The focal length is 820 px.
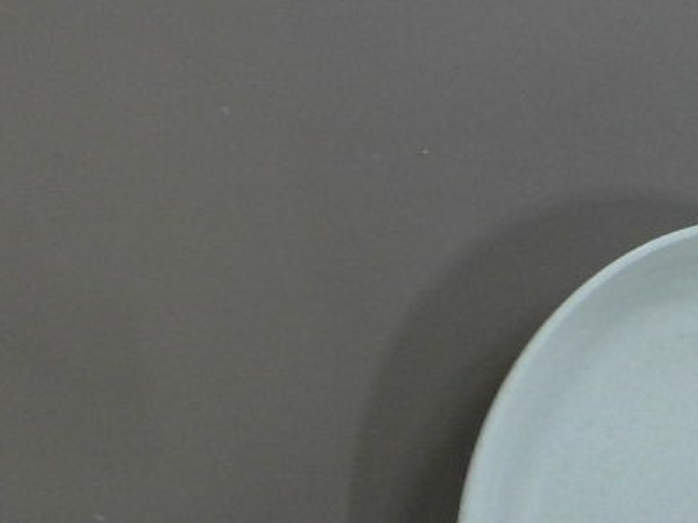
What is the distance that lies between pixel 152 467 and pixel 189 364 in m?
0.03

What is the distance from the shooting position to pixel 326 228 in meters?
0.25

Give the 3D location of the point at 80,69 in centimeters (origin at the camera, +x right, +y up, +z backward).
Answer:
(-7.8, 5.6, -23.4)

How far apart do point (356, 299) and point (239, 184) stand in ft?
0.16

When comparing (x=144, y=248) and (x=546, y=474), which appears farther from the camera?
(x=546, y=474)

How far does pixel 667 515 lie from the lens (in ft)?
0.89

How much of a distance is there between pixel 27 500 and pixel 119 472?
25 mm

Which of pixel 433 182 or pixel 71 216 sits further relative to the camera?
pixel 433 182

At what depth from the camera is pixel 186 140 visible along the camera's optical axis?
24.1 centimetres

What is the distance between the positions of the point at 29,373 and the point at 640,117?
0.700 ft

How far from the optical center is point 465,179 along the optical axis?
0.870 feet

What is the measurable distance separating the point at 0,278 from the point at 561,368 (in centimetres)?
16.7

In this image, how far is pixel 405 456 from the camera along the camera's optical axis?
0.25 metres

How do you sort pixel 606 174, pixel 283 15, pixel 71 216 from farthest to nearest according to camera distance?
1. pixel 606 174
2. pixel 283 15
3. pixel 71 216

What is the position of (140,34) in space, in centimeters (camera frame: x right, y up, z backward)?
(-6.2, 6.7, -23.9)

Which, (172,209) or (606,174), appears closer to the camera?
(172,209)

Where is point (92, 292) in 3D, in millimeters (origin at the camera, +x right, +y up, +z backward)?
(-72, -9, -231)

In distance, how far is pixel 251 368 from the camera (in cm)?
24.2

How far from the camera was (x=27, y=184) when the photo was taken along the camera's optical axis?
228 mm

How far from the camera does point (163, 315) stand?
236 mm

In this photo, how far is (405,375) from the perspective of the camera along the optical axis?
0.26 m

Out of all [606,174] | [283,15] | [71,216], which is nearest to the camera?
[71,216]

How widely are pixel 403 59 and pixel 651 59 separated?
9.2 centimetres
